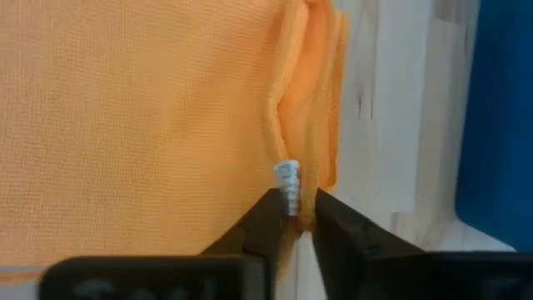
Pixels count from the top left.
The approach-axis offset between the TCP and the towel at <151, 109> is 4.5 centimeters.
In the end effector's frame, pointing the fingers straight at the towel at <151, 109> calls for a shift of 7.1 centimeters to the left and 2.7 centimeters up.
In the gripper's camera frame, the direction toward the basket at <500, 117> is up.
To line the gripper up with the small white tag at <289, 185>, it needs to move 0.2 centimeters to the left.
